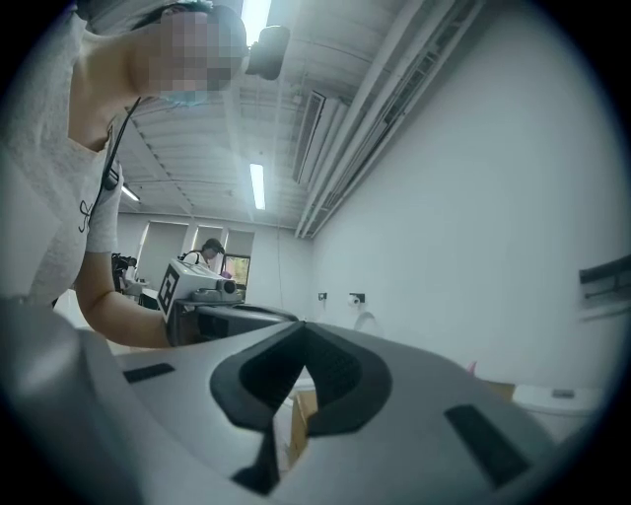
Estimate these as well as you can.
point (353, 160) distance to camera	160.3 centimetres
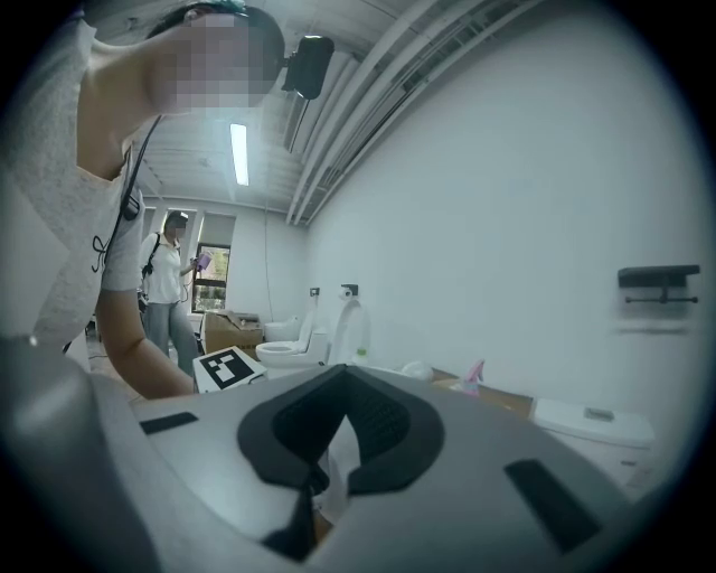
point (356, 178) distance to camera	177.1 centimetres
